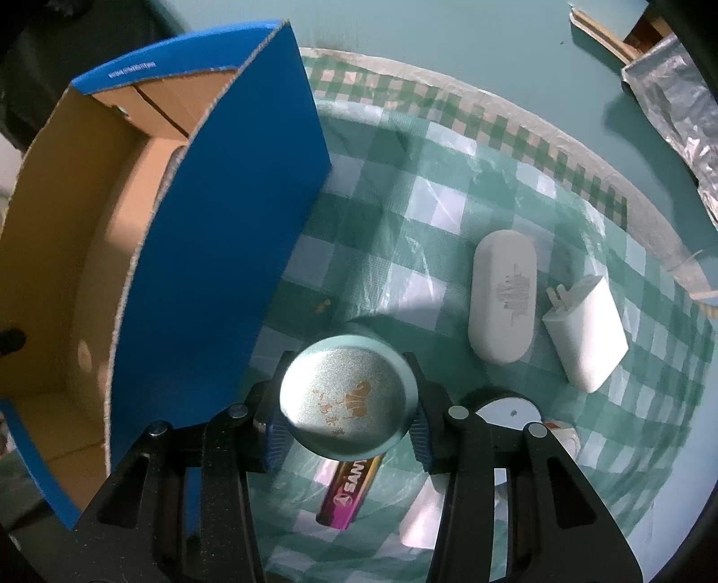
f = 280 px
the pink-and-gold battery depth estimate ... 14.0 centimeters.
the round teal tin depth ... 8.6 centimeters.
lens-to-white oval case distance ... 12.7 centimeters.
